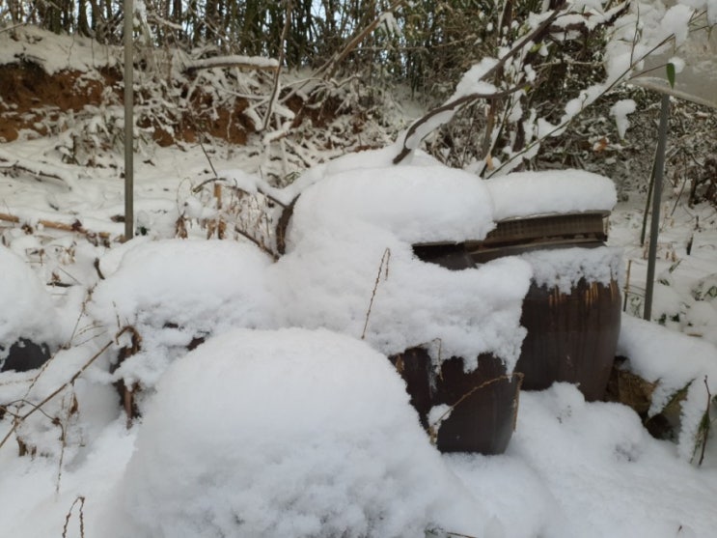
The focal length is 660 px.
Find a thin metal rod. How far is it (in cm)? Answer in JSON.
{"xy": [656, 204], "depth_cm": 268.8}
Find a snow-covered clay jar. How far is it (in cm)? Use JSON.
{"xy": [412, 292], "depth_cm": 178.8}
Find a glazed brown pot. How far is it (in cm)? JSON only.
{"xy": [459, 386], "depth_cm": 184.5}
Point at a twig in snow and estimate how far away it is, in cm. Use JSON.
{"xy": [447, 108], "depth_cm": 209.2}
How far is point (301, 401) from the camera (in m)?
1.318
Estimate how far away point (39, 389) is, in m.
1.978
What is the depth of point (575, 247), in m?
2.225
